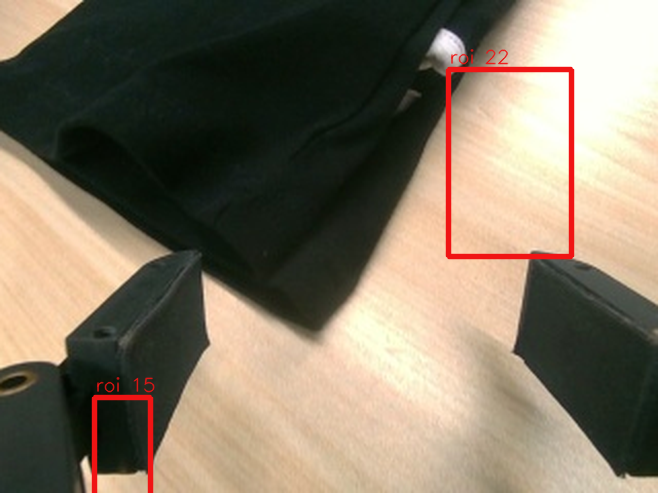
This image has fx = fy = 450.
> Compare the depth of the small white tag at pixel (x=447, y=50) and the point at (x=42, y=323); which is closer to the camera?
The point at (x=42, y=323).
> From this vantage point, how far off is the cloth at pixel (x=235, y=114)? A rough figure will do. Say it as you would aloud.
Fifteen centimetres.
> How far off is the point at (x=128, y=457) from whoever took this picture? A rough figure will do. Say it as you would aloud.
Six centimetres.
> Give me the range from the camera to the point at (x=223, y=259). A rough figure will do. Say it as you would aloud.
Twelve centimetres.
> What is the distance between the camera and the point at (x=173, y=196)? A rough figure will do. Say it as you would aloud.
Fourteen centimetres.
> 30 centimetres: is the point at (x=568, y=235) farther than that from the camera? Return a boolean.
False
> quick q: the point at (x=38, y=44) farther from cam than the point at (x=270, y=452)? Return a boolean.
True
